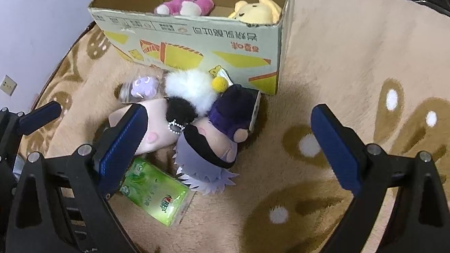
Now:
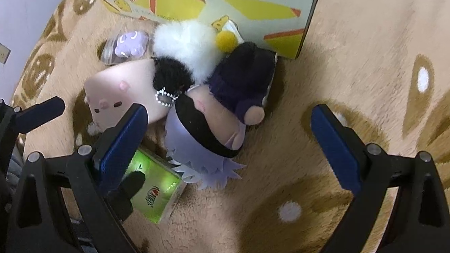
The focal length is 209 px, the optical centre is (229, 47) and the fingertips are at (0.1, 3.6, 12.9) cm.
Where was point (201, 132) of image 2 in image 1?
[203, 150]
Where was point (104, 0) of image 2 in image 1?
[119, 50]
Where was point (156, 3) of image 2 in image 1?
[165, 55]
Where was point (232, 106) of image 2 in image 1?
[225, 130]
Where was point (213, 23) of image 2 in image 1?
[209, 71]
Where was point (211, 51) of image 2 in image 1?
[209, 92]
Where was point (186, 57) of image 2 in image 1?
[191, 97]
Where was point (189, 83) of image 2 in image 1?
[193, 116]
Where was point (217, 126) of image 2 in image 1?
[214, 145]
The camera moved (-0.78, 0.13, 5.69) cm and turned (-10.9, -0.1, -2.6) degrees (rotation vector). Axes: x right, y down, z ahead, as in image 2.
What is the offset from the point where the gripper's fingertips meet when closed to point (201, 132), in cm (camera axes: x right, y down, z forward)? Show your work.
In image 1: (203, 150)
Lens distortion: too large to triangulate
Estimated depth: about 12.7 cm
Right of the camera: about -1.8 cm
Down from the camera: about 5.5 cm
From the fingertips = (right, down, depth) - fingertips = (-1.8, 5.5, 12.7) - (0.1, 3.6, 12.9) = (-1.9, 1.9, -0.2) cm
If I closed now, would that point be between the fingertips? maybe
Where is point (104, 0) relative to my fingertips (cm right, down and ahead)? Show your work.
In image 1: (119, 50)
Lens distortion: too large to triangulate
Estimated depth: about 22.2 cm
Right of the camera: about -15.5 cm
Down from the camera: about -5.8 cm
From the fingertips = (right, down, depth) - fingertips = (-15.5, -5.8, 22.2) - (0.1, 3.6, 12.9) = (-15.6, -9.4, 9.3) cm
If I closed now, would that point be between the fingertips? no
